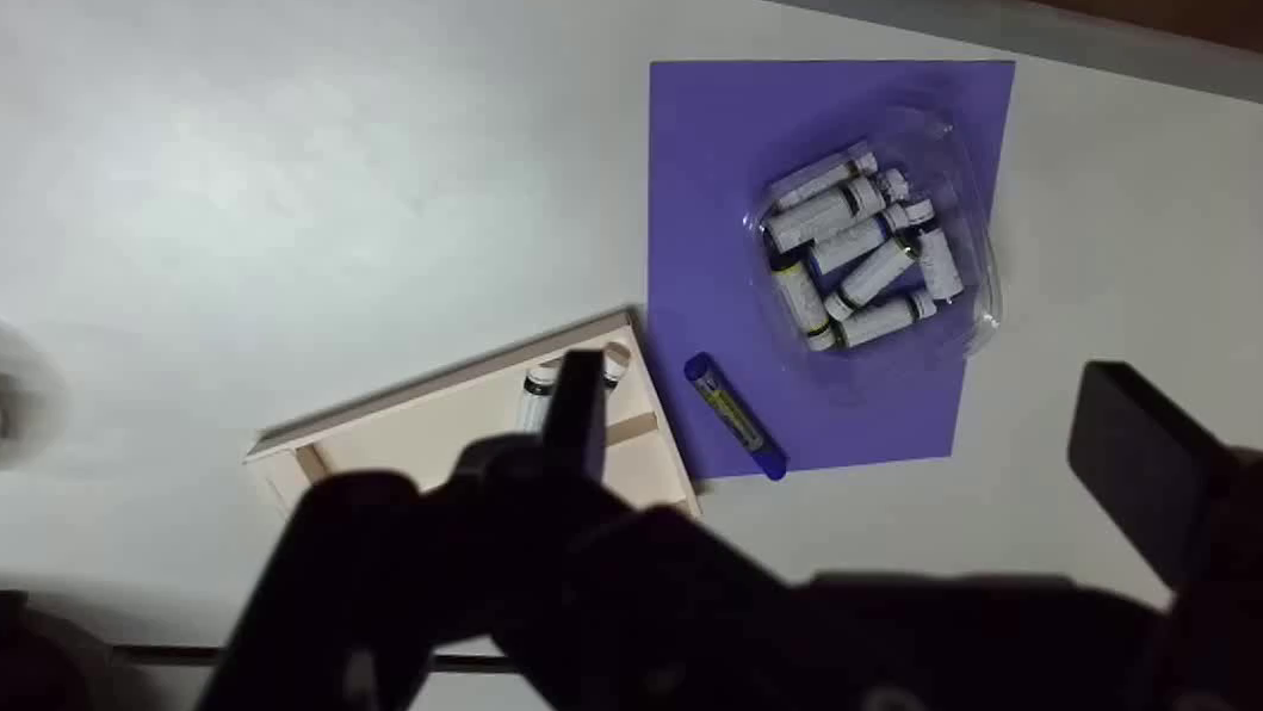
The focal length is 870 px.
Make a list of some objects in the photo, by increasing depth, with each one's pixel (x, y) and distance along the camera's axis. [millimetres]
1. small white vial: [827, 212]; 590 mm
2. purple paper sheet: [716, 128]; 594 mm
3. small white vial: [864, 165]; 598 mm
4. clear plastic bowl: [905, 130]; 612 mm
5. small white vial: [862, 237]; 618 mm
6. small white vial: [891, 259]; 619 mm
7. small white vial: [796, 288]; 622 mm
8. small white vial: [936, 261]; 631 mm
9. wooden tray: [420, 430]; 643 mm
10. blue marker: [700, 370]; 650 mm
11. small white vial: [873, 322]; 651 mm

